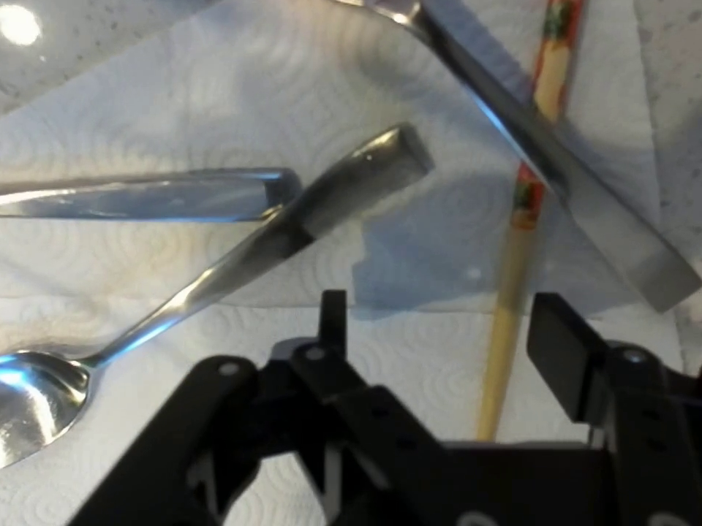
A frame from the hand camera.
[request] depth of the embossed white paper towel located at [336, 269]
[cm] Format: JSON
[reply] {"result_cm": 17.3}
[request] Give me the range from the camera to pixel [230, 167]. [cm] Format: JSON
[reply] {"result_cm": 15.6}
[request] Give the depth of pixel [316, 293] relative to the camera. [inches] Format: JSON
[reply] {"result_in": 7.0}
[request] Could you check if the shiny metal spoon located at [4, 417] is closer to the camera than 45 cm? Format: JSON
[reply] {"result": true}
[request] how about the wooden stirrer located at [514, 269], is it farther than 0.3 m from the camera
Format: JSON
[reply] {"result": false}
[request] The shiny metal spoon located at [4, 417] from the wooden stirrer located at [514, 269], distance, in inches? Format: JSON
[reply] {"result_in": 7.0}
